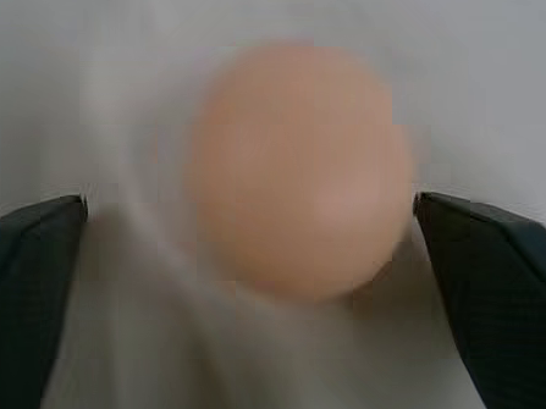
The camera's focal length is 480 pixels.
[request] Which is closer: the spot at <115, 53>, the egg seen at <299, 170>? Answer in a sentence.
[reply] The egg seen at <299, 170> is closest.
[request] If I'm looking through this camera, how far away is the spot at <341, 324>? Tell me briefly.
[reply] About 9.2 cm.
[request] Estimate the distance from the camera to the spot at <331, 274>. Tell me briefly.
[reply] Maybe 8.6 cm.
[request] What distance separates the spot at <451, 342> from the camera? Tell me briefly.
[reply] Roughly 9.2 cm from the viewpoint.
[request] How much distance separates the camera from the spot at <158, 278>? Answer in a sentence.
[reply] It's 9.6 cm away.
